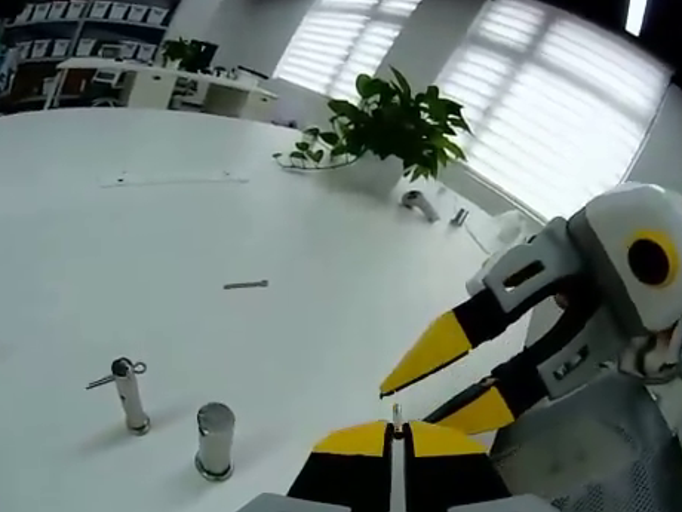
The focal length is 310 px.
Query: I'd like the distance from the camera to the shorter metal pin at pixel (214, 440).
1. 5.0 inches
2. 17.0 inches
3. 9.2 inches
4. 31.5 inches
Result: 1
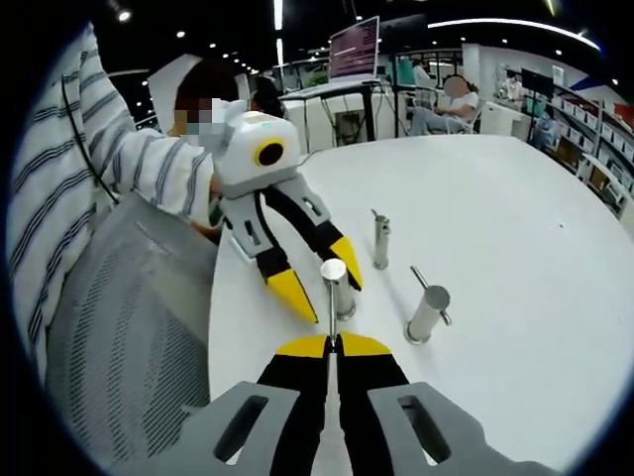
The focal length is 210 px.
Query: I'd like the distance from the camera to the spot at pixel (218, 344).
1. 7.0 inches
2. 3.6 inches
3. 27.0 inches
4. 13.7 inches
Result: 1
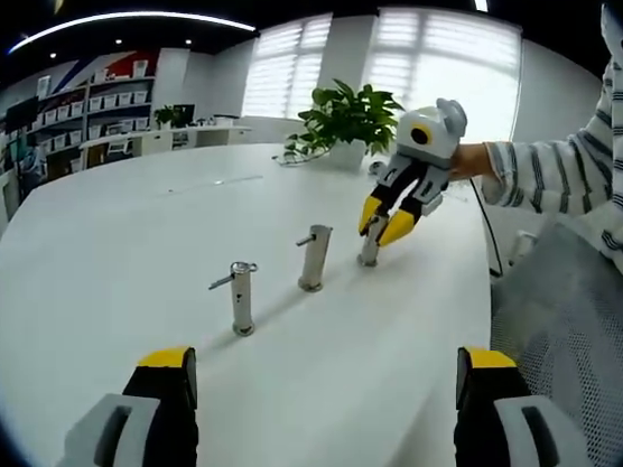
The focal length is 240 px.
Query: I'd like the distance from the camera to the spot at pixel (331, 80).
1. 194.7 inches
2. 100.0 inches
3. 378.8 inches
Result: 2
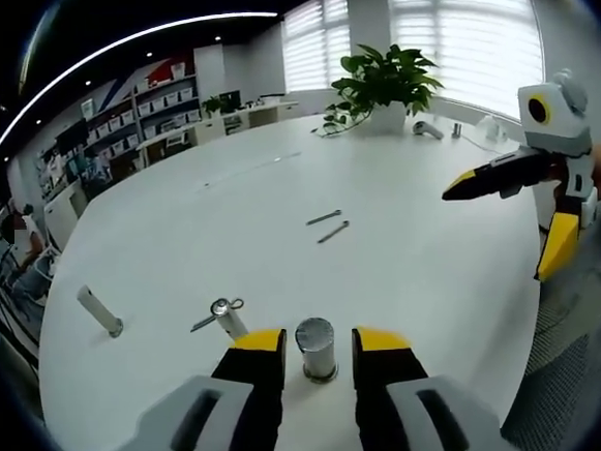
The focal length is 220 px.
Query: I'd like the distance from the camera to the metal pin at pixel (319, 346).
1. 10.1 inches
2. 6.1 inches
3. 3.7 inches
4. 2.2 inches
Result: 3
